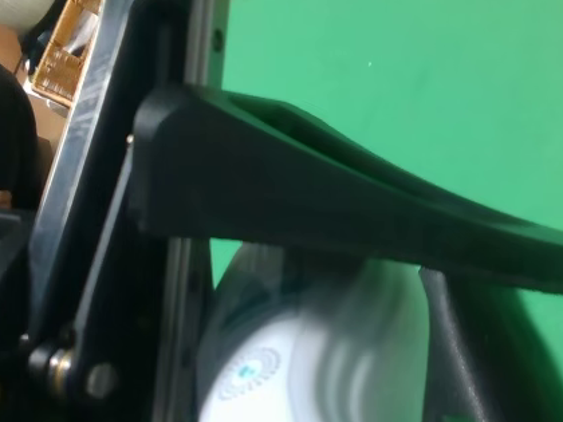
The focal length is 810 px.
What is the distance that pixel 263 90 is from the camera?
561mm

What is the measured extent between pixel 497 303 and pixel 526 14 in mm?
151

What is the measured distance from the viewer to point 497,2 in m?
0.436

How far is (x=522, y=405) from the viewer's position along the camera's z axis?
0.331 m

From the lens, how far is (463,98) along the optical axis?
42.8 cm

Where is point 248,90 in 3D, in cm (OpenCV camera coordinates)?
(-2.3, -8.4, 57.4)

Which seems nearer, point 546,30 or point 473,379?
point 473,379

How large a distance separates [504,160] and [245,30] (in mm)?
273

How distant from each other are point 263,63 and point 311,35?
4.5 cm

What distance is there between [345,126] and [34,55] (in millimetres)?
708

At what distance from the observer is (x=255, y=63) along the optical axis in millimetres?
581

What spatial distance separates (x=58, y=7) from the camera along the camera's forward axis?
105.8 cm

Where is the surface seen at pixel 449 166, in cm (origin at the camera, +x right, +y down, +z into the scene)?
(8.5, -2.2, 41.7)

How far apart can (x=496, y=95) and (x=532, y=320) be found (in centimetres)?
12.1

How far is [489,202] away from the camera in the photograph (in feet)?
1.280

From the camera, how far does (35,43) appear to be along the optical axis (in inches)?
42.55

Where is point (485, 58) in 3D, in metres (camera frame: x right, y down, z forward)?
(0.104, -0.078, 0.426)

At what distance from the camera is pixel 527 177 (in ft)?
1.244

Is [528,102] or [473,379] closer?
[473,379]

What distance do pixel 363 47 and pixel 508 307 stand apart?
206 millimetres
